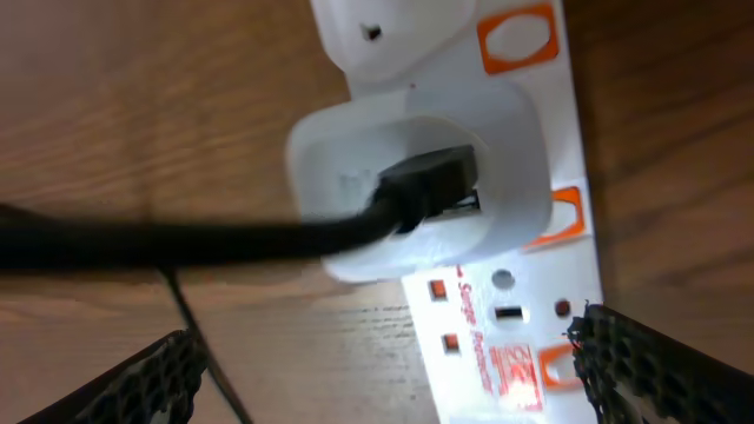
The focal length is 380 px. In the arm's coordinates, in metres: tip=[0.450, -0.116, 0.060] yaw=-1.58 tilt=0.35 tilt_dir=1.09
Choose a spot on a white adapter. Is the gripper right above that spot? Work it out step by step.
White adapter: at (359, 136)
Going straight down, the gripper lands at: (413, 273)
Error right in the image ≈ -0.006 m
Error up in the image ≈ 0.051 m
Image right, in the arm's axes = (cos(yaw), sin(yaw)) = (cos(-1.58), sin(-1.58)) = (-0.009, -1.000)
Image up, in the arm's axes = (-sin(yaw), cos(yaw)) = (1.000, -0.009)
Move = error right × image right + error up × image up = -0.006 × (-0.009, -1.000) + 0.051 × (1.000, -0.009) = (0.051, 0.006) m
Target = tip + move = (0.450, -0.116) + (0.051, 0.006) = (0.501, -0.110) m
Distance to move = √(0.051² + 0.006²) = 0.051 m
Lined up (within 0.02 m)? 0.051 ≥ 0.02, so no
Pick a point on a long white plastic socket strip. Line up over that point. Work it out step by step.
Long white plastic socket strip: at (488, 304)
Going straight down, the gripper lands at: (413, 273)
Error right in the image ≈ 0.027 m
Error up in the image ≈ -0.007 m
Image right, in the arm's axes = (cos(yaw), sin(yaw)) = (cos(-1.58), sin(-1.58)) = (-0.009, -1.000)
Image up, in the arm's axes = (-sin(yaw), cos(yaw)) = (1.000, -0.009)
Move = error right × image right + error up × image up = 0.027 × (-0.009, -1.000) + (-0.007) × (1.000, -0.009) = (-0.007, -0.027) m
Target = tip + move = (0.450, -0.116) + (-0.007, -0.027) = (0.443, -0.143) m
Distance to move = √((-0.007)² + (-0.027)²) = 0.028 m
Lined up already (within 0.02 m)? 0.028 ≥ 0.02, so no
